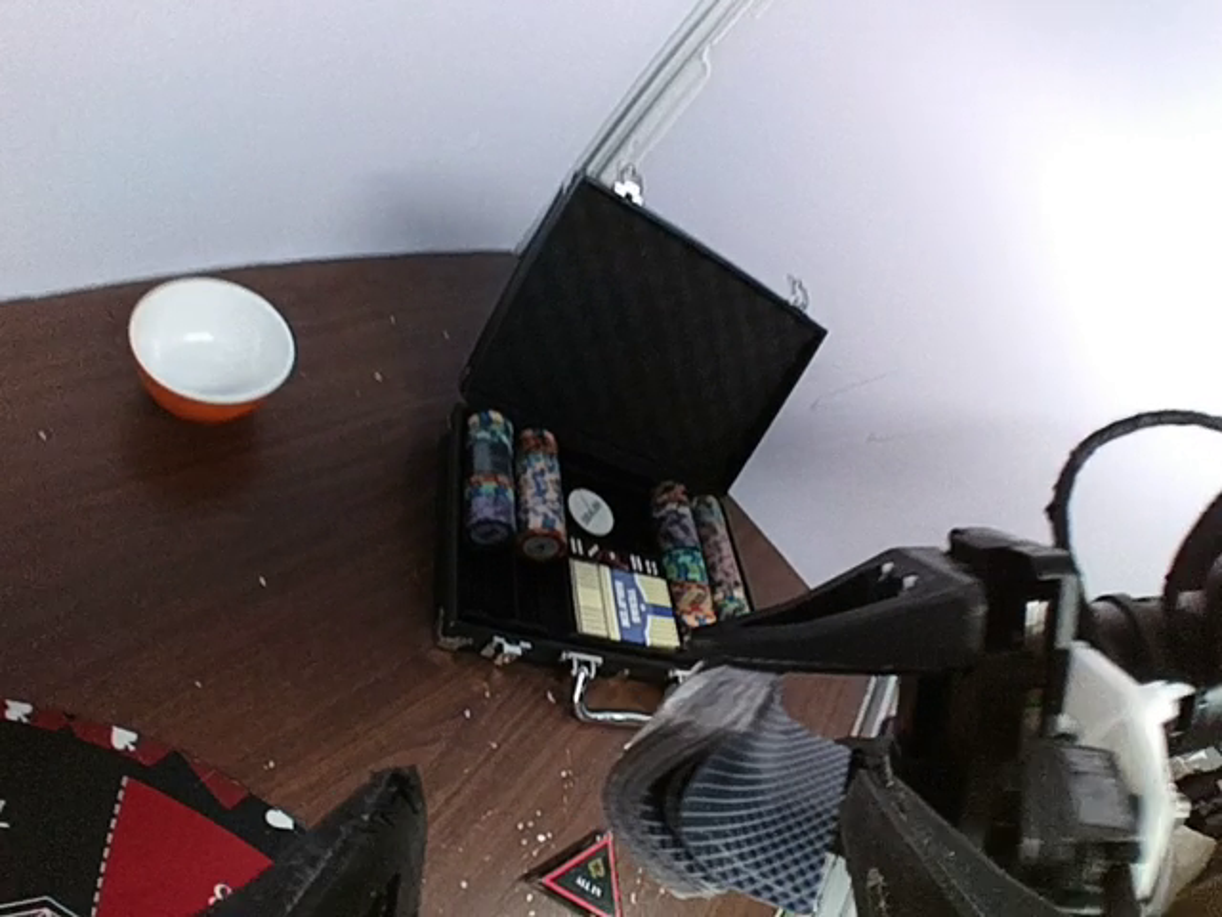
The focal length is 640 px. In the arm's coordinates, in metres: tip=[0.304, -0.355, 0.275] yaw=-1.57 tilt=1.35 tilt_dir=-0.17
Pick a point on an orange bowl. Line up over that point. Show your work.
Orange bowl: pixel (214, 348)
Where the gripper would land: below the image
Offset right in the image ≈ -0.197 m
Offset up in the image ≈ 0.313 m
Image right, in the arm's axes = (cos(yaw), sin(yaw)) = (cos(-1.57), sin(-1.57)) = (0.001, -1.000)
Image up, in the arm's axes = (-sin(yaw), cos(yaw)) = (1.000, 0.001)
Move = offset right · image right + offset up · image up = -0.197 · (0.001, -1.000) + 0.313 · (1.000, 0.001) = (0.313, 0.197) m
Goal = tip + move = (0.304, -0.355) + (0.313, 0.197) = (0.617, -0.158) m
Distance to move = √(0.313² + 0.197²) = 0.370 m
Lined up already (within 0.02 m)? 0.370 ≥ 0.02, so no
